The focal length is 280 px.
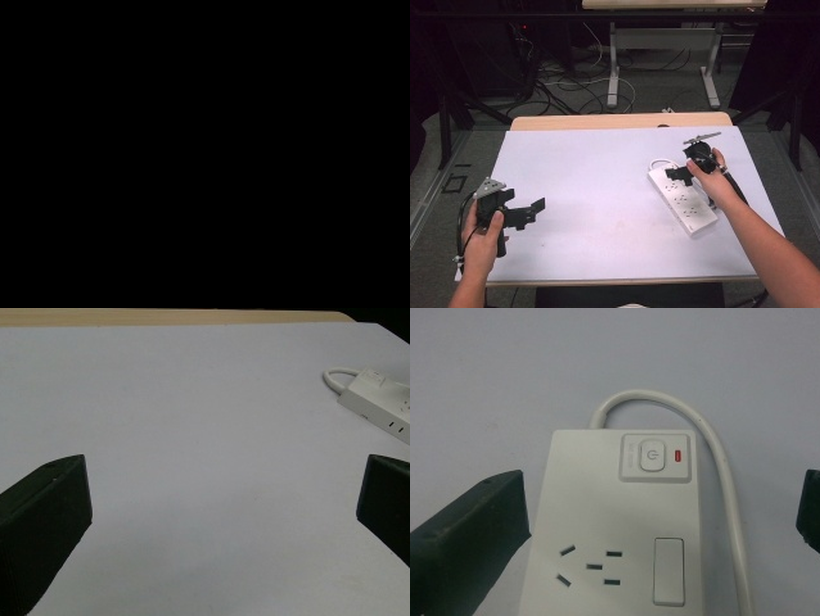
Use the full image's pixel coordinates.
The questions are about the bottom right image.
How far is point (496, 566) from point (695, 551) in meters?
0.088

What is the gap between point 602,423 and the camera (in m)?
0.187

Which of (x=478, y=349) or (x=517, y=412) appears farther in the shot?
(x=478, y=349)

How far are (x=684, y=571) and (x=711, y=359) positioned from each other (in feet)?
0.501

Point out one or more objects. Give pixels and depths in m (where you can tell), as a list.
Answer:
- power button (652, 457): 0.149 m
- lit red lamp (678, 456): 0.147 m
- strip (620, 533): 0.138 m
- white cable (721, 462)

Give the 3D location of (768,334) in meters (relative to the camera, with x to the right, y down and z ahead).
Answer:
(0.117, -0.098, 0.204)

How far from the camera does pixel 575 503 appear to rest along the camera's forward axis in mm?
148

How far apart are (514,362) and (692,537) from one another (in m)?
0.193

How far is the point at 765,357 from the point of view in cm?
19.6

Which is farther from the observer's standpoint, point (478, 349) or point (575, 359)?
point (478, 349)

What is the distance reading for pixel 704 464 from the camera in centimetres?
17.0

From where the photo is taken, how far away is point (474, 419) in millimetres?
212

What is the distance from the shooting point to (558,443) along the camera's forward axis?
16.5 cm

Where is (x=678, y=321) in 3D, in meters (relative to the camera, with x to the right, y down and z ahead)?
(0.052, -0.114, 0.223)

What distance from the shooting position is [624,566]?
131mm

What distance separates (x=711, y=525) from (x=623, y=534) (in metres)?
0.054

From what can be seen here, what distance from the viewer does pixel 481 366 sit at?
234mm

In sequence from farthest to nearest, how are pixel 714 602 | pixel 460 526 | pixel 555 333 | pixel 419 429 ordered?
pixel 555 333 > pixel 419 429 > pixel 714 602 > pixel 460 526
